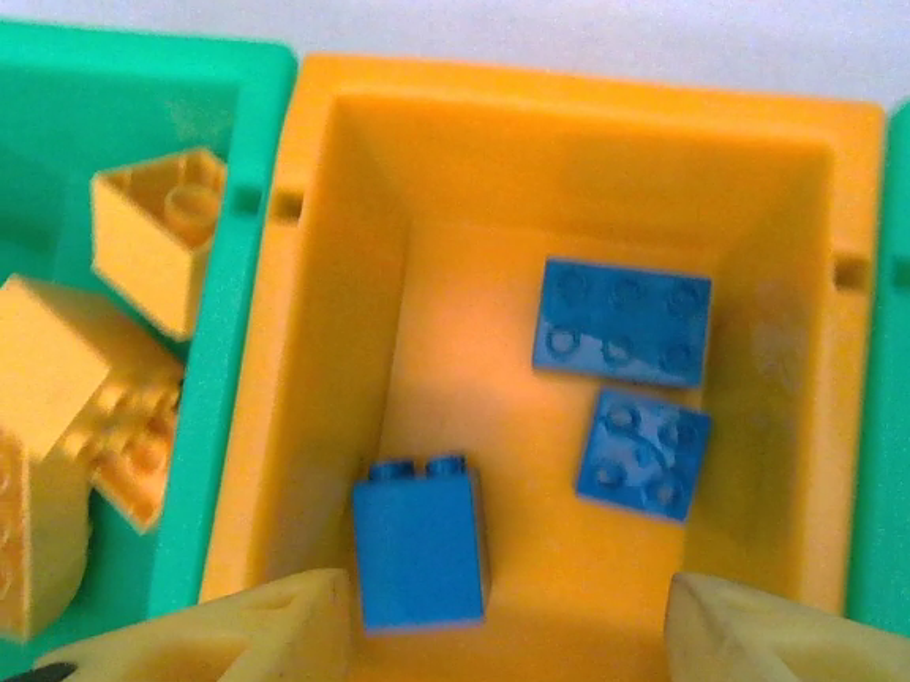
- fingertip move to the orange-yellow plastic bin at (340, 316): Left by 40 mm, up by 20 mm, forward by 68 mm
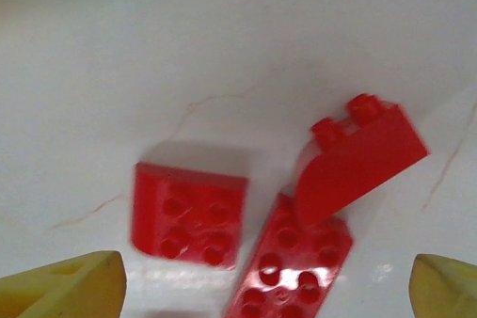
- fingertip move to the long red brick at (286, 289): Right by 7 mm, down by 39 mm, forward by 29 mm
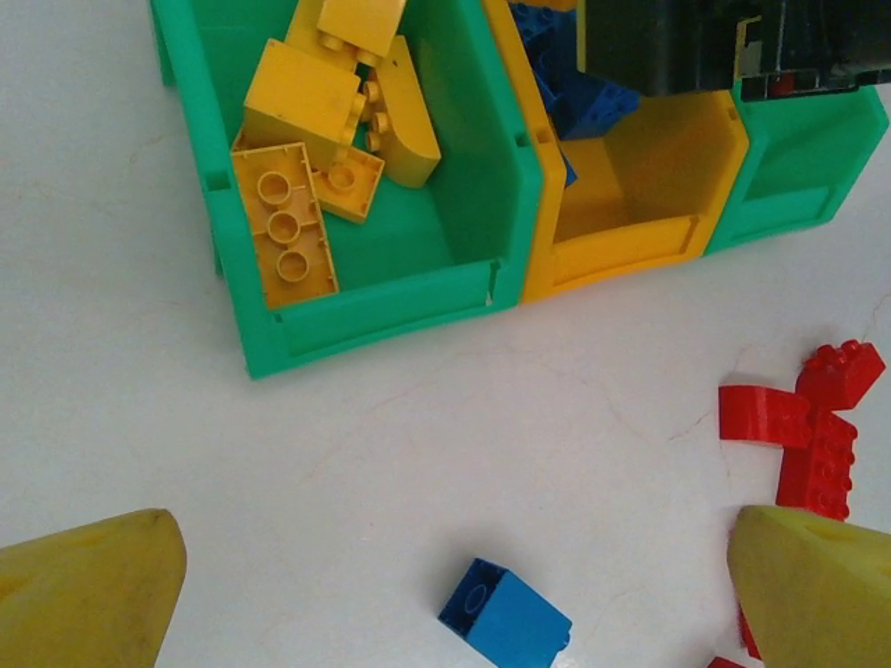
- fingertip move to the yellow bricks at (300, 105): Left by 60 mm, up by 60 mm, forward by 162 mm
